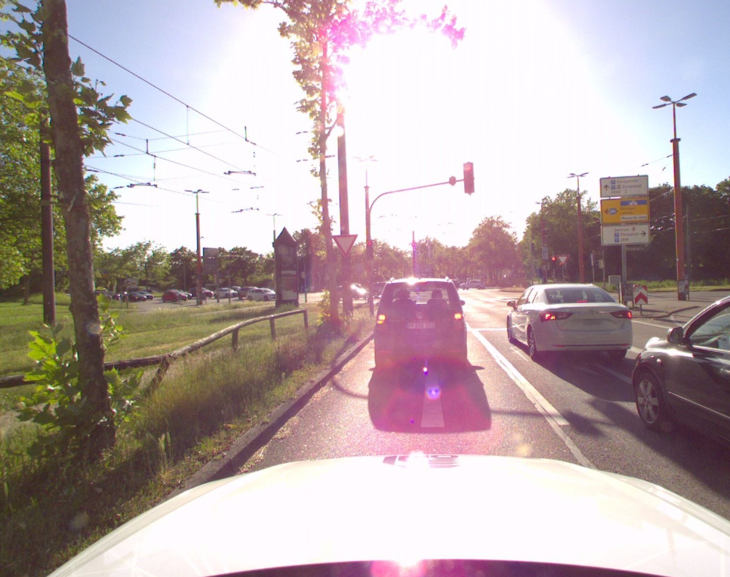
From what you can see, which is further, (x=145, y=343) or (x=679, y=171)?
(x=679, y=171)

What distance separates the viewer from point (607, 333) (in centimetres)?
768

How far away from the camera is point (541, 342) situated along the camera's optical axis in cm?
818

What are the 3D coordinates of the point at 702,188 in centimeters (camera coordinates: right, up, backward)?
(4650, 1356, -5850)

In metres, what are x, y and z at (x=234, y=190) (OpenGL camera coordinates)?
(-6.29, 4.79, -23.49)

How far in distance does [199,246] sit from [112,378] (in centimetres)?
5237

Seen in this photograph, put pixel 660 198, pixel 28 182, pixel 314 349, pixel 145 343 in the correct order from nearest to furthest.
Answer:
pixel 314 349
pixel 145 343
pixel 28 182
pixel 660 198

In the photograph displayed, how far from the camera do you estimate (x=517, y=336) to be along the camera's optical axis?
34.1 feet

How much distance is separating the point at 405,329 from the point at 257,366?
251 centimetres

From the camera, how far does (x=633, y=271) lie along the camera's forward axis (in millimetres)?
64839

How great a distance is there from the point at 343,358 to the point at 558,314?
4.05 metres

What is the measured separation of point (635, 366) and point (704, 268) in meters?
71.8

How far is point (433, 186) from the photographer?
17.4 m

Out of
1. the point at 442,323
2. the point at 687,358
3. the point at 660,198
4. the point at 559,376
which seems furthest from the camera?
the point at 660,198

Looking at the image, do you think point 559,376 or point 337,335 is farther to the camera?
point 337,335

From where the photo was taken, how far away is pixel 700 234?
54.6m

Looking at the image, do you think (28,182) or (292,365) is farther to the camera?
(28,182)

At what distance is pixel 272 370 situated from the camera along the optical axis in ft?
24.3

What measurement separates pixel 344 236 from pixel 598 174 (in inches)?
551

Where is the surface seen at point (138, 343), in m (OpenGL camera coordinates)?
(-6.01, -1.46, -13.18)

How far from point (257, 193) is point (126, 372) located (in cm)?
1957

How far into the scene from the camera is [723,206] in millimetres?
54384

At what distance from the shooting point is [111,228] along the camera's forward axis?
103 feet
